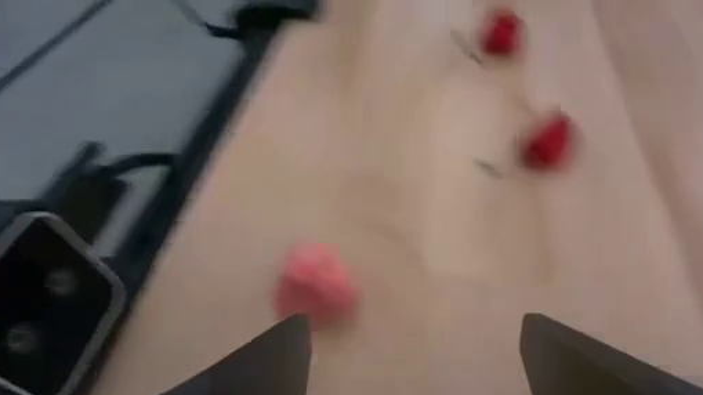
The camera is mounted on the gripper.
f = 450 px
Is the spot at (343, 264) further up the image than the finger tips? yes
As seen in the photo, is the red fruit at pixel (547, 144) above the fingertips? yes
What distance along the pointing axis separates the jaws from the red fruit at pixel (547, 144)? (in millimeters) ~101 millimeters
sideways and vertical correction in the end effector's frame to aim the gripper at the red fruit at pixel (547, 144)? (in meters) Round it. 0.06 meters to the right, 0.03 meters up
